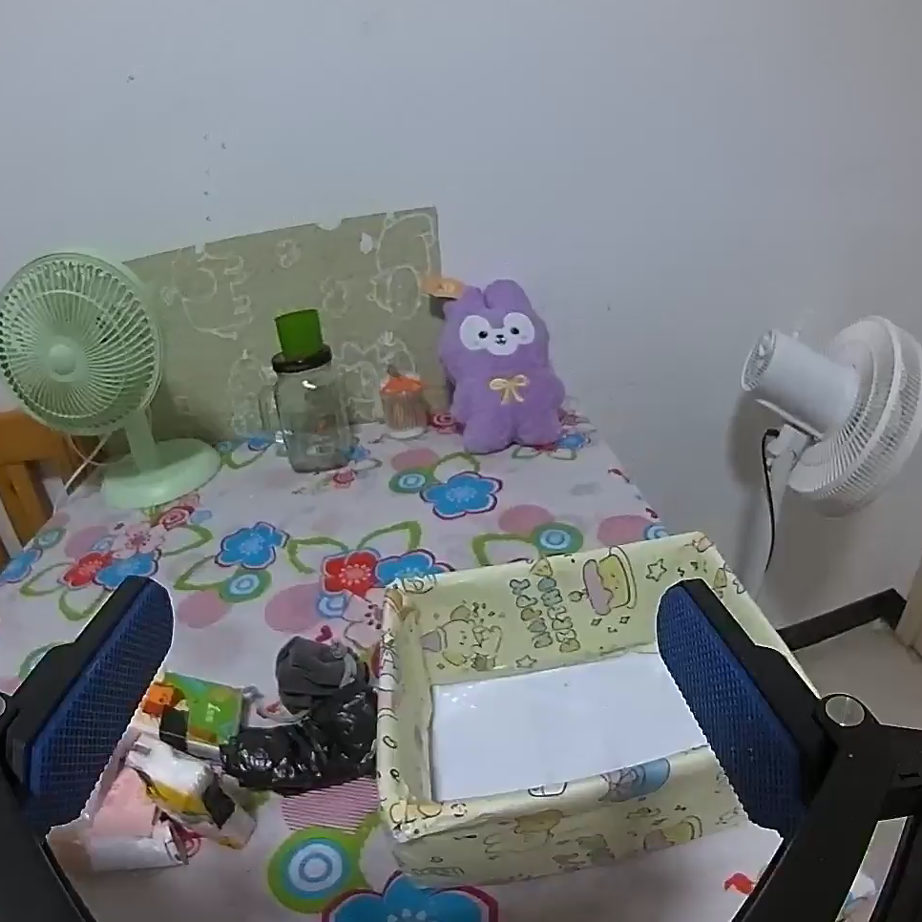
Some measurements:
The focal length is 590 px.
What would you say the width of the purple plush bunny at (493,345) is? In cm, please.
12
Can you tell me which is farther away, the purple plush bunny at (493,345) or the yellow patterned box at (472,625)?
purple plush bunny
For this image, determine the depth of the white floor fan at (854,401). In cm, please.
62
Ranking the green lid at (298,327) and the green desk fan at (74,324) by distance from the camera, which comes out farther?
green lid
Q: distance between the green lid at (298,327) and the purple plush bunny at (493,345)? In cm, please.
23
